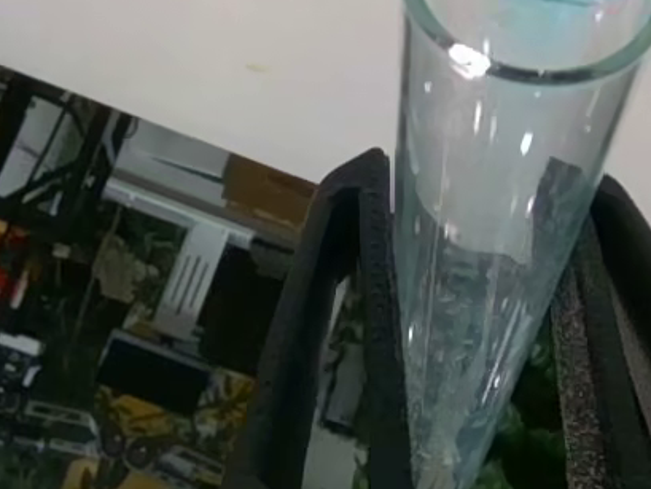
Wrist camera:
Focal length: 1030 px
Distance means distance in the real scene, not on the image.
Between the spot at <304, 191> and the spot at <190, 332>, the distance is 0.65 m.
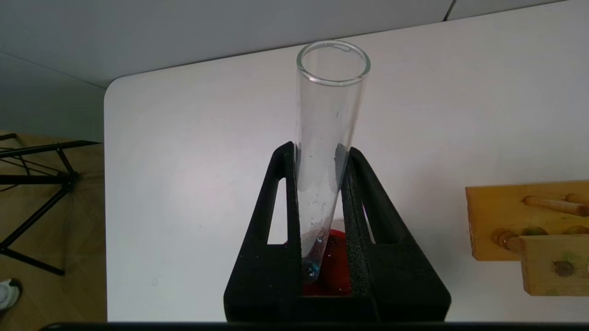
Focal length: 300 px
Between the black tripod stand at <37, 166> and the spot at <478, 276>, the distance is 1.76 m.
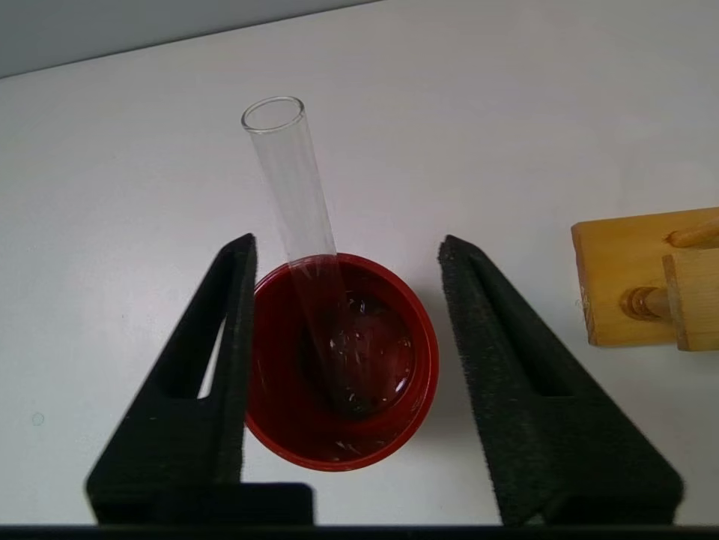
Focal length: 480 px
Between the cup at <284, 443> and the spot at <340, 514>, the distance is 0.10 m.
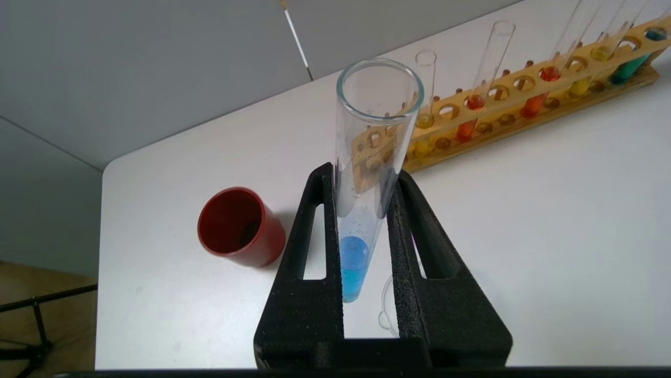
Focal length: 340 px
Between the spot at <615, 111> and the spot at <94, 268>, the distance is 1.24 m.
